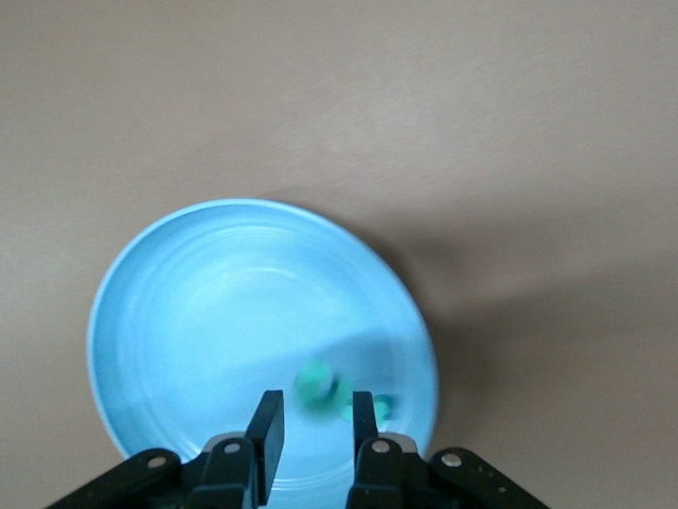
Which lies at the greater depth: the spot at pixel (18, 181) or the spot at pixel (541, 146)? Of the spot at pixel (18, 181) and the spot at pixel (541, 146), the camera is farther from the spot at pixel (18, 181).
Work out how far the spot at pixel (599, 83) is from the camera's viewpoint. The distance from the camera to the spot at pixel (599, 83) is 19.3 cm.
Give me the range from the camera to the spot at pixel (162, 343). The camera is separated from the spot at pixel (162, 343) by 24.9 cm.
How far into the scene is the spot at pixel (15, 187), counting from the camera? Seen from the camera, the spot at pixel (15, 187) lies at a depth of 25.5 cm.
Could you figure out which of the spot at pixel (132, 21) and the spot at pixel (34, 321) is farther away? Comparing the spot at pixel (132, 21) with the spot at pixel (34, 321), the object at greater depth is the spot at pixel (34, 321).
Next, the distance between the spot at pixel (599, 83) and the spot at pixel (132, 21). A straight line from the spot at pixel (599, 83) to the spot at pixel (132, 21) would be 24.5 cm long.
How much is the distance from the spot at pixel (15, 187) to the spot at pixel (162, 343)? The actual distance between the spot at pixel (15, 187) and the spot at pixel (162, 343) is close to 13.6 cm.
